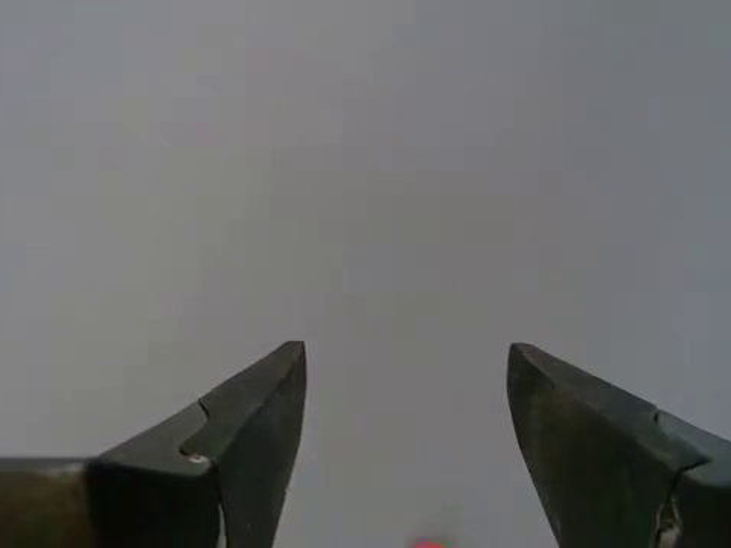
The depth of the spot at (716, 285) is 10.3 inches.
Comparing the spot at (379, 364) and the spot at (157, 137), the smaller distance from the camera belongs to the spot at (157, 137).
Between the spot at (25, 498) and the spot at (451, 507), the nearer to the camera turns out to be the spot at (25, 498).
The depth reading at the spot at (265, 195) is 8.5 inches.
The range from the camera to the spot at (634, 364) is 10.4 inches.
